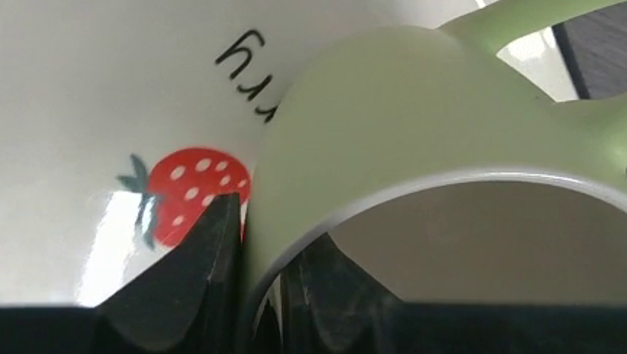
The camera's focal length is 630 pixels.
Prompt: Distance of the spot at pixel (x=173, y=44) from the lens?
Options: 51 millimeters | 169 millimeters | 114 millimeters | 76 millimeters
Response: 169 millimeters

Prompt: Say the depth of the spot at pixel (x=407, y=276).
Options: 123 millimeters | 243 millimeters | 173 millimeters
Response: 173 millimeters

Prompt: Quick one: depth of the spot at pixel (x=619, y=228)?
Options: 602 millimeters | 274 millimeters | 125 millimeters
Response: 125 millimeters

